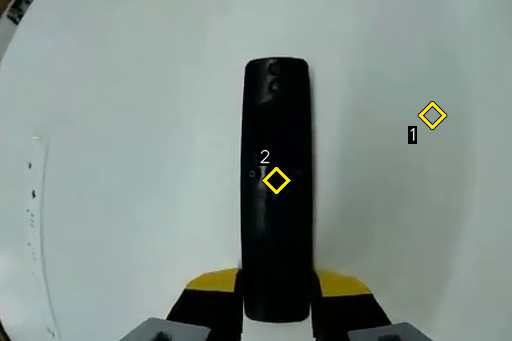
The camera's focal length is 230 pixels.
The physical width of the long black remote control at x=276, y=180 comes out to 3.6 cm.
